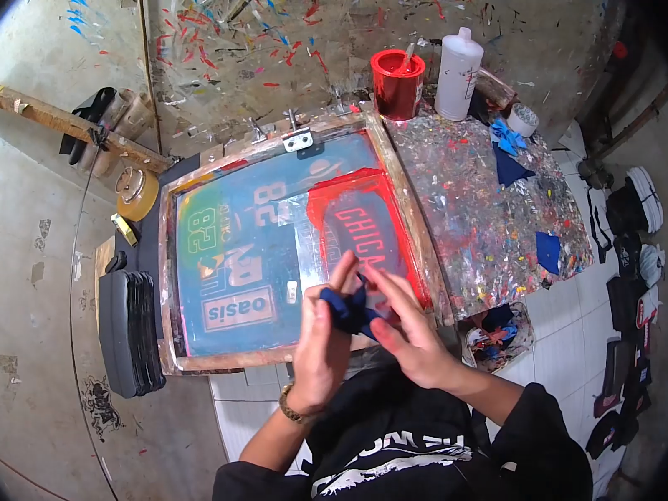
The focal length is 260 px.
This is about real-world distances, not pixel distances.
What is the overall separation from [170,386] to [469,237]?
1.22m

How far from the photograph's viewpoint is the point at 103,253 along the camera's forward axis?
592mm

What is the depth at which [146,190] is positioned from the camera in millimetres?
559

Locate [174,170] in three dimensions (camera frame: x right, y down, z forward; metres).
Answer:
(-0.458, -0.234, 0.616)

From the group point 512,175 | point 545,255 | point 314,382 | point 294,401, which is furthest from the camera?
point 512,175

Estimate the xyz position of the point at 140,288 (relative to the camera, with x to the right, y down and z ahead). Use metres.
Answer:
(-0.448, 0.086, 0.469)

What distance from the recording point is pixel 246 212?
0.52 meters

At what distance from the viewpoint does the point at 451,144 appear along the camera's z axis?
0.50m

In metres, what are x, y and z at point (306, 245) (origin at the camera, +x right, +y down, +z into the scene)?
(-0.051, -0.010, 0.480)

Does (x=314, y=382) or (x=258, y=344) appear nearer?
(x=314, y=382)

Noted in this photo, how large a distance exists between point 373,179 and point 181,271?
46.0 centimetres

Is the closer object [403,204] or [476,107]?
[403,204]

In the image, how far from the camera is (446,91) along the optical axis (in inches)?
17.42

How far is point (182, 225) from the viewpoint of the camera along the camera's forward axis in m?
0.54

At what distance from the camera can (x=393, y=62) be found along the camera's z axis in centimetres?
45.1

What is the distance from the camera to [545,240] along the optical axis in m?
0.41

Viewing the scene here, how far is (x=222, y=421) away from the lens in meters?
1.03

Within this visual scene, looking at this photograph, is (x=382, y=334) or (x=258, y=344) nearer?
(x=382, y=334)

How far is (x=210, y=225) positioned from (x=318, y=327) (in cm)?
41.4

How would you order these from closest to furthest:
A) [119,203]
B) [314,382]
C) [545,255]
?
[314,382]
[545,255]
[119,203]

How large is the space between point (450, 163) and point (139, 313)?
0.76 metres

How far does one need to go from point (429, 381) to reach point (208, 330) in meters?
0.43

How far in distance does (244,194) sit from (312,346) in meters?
0.41
